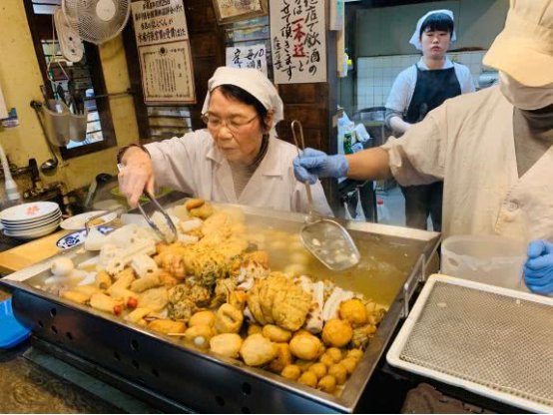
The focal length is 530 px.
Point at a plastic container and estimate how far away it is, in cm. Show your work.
Pixel: (485, 260)
Opposite edges: (441, 252), (523, 267)
Size in the image = √((523 - 441)² + (267 - 252)²) = 83 px
Physical size ≈ 16.0 cm
Depth = focal length × physical size / size in the image = 530 × 16.0 / 83 = 102.2 cm
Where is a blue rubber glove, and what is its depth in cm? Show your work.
Pixel: (319, 166)
Opposite edges: (293, 167), (348, 166)
Size in the image = √((348 - 293)² + (167 - 166)²) = 55 px
Physical size ≈ 14.6 cm
Depth = focal length × physical size / size in the image = 530 × 14.6 / 55 = 140.7 cm
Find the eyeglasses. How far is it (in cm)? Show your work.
Pixel: (229, 124)
Opposite edges: (202, 119), (255, 120)
Size in the image = √((255 - 202)² + (120 - 119)²) = 53 px
Physical size ≈ 14.6 cm
Depth = focal length × physical size / size in the image = 530 × 14.6 / 53 = 146.0 cm
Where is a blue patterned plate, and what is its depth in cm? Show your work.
Pixel: (79, 237)
Opposite edges: (56, 245), (112, 227)
Size in the image = √((112 - 56)² + (245 - 227)²) = 59 px
Physical size ≈ 17.0 cm
Depth = focal length × physical size / size in the image = 530 × 17.0 / 59 = 152.7 cm
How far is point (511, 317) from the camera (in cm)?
86.0
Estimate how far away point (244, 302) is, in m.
0.963
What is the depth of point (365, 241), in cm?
112.4
